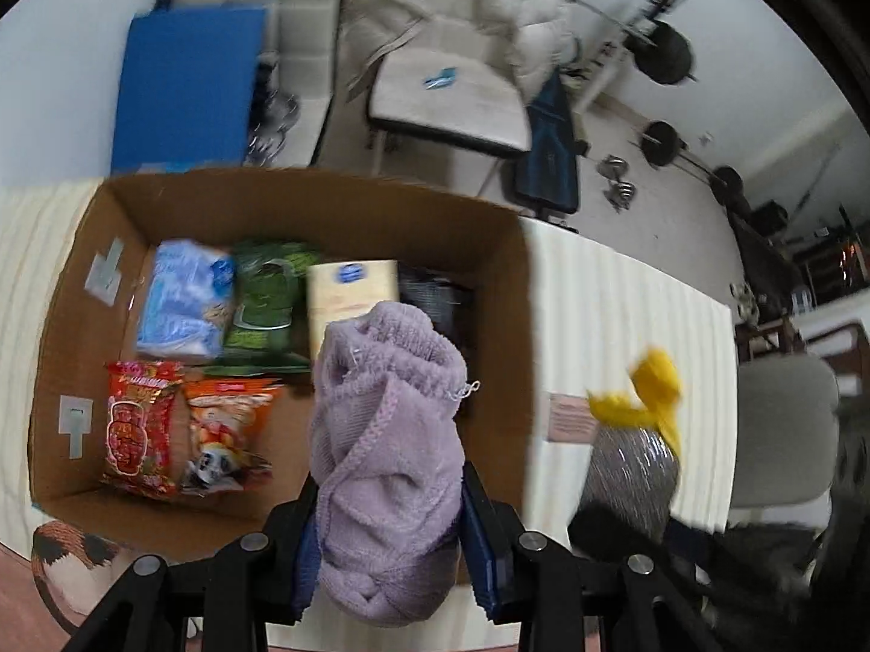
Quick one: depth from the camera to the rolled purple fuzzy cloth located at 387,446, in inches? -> 3.6in
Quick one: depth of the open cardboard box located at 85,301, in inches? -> 7.9in
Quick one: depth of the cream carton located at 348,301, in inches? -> 10.8in
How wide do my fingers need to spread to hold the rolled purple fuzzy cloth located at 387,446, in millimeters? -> 43mm
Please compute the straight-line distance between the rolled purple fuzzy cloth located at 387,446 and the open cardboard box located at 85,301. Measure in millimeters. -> 263mm
